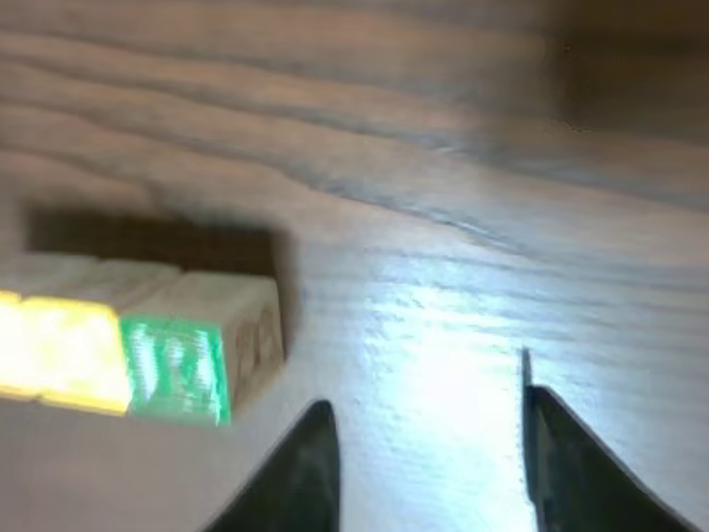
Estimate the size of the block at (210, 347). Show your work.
Actual span ≈ 4.0 cm
Opposite edges: (127, 356), (281, 340)
Span in pixels = sqrt((281 - 127)^2 + (356 - 340)^2) = 155 px
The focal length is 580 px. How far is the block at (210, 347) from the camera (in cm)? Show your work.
Distance = focal length * actual span / span in pixels = 580 * 4.0 / 155 = 15.0 cm
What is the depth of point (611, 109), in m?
0.13
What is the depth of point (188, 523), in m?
0.20
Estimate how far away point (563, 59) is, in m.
0.13
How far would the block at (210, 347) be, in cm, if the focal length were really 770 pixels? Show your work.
Distance = focal length * actual span / span in pixels = 770 * 4.0 / 155 = 19.9 cm
